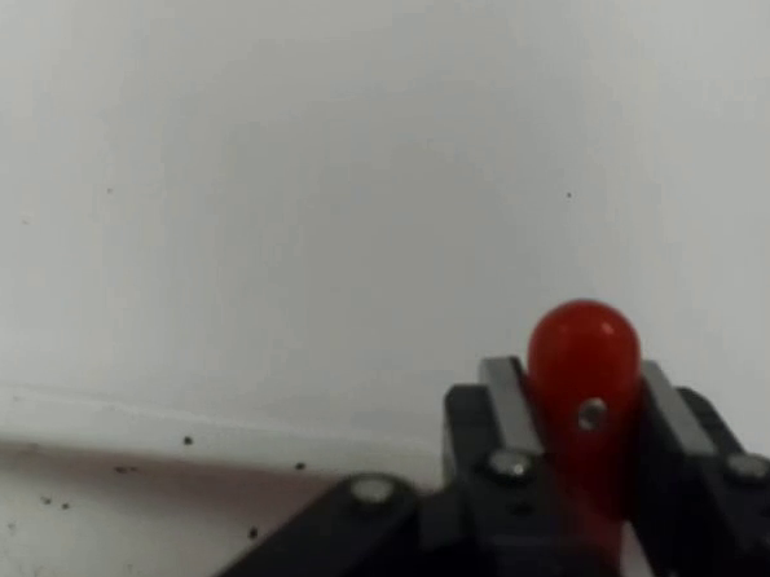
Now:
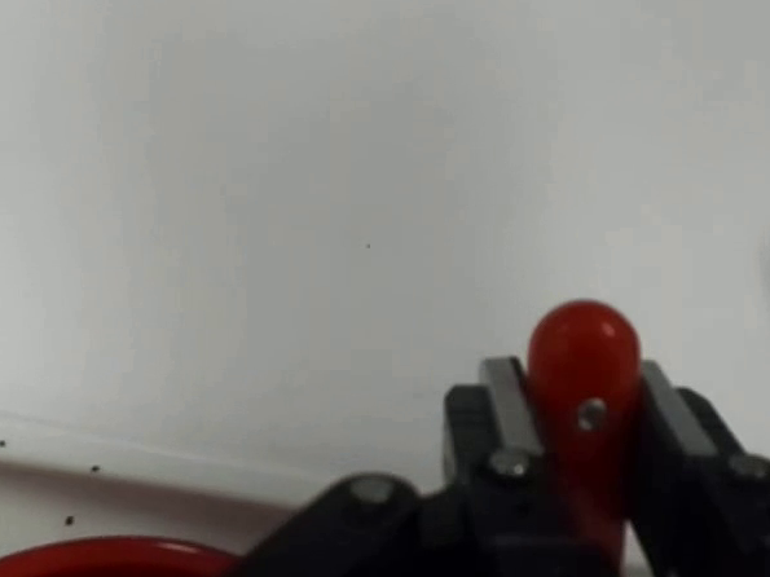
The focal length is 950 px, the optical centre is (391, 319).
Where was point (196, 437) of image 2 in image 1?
[388, 427]
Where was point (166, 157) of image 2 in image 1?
[330, 100]
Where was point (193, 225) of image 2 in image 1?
[367, 178]
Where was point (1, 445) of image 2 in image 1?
[187, 443]
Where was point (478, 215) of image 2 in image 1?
[688, 153]
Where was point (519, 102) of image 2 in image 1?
[723, 22]
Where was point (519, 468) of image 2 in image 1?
on the gripper
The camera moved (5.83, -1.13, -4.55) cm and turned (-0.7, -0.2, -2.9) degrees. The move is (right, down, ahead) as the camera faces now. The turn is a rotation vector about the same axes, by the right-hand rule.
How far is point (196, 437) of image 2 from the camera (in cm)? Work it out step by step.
In image 1: (388, 427)
Lens distortion: small
Corrected for the turn = (388, 427) rotated by (0.7, 0.2, 2.9) degrees = (386, 415)
Parallax in x = 386 − 196 = 190 px
Pixels from centre = 386 − 391 = -5 px
Depth = (focal length × move right − pixels from centre × move ahead) / parallax = (950 × 5.83 − (-5) × (-4.55)) / 190 = (5538.5 − 22.75) / 190 = 5515.75 / 190 = 29.0 cm
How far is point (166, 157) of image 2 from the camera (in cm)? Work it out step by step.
In image 1: (330, 100)
Lens distortion: small
Corrected for the turn = (330, 100) rotated by (0.7, 0.2, 2.9) degrees = (345, 85)
Parallax in x = 345 − 166 = 179 px
Pixels from centre = 345 − 391 = -46 px
Depth = (focal length × move right − pixels from centre × move ahead) / parallax = (950 × 5.83 − (-46) × (-4.55)) / 179 = (5538.5 − 209.3) / 179 = 5329.2 / 179 = 29.8 cm
